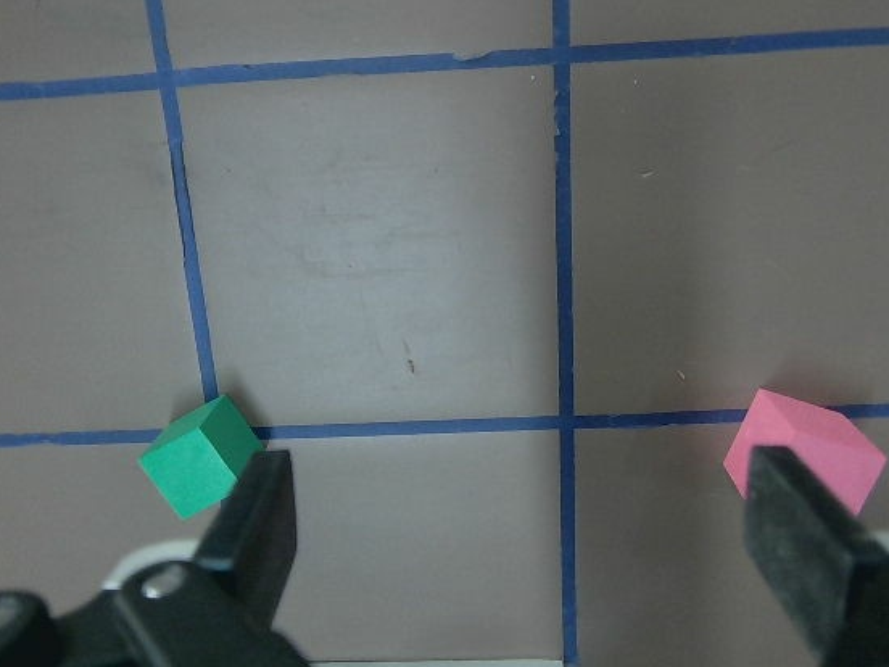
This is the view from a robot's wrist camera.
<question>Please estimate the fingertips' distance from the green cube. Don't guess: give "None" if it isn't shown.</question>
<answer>about 0.355 metres</answer>
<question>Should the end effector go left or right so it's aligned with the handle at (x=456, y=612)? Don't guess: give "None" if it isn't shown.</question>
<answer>None</answer>
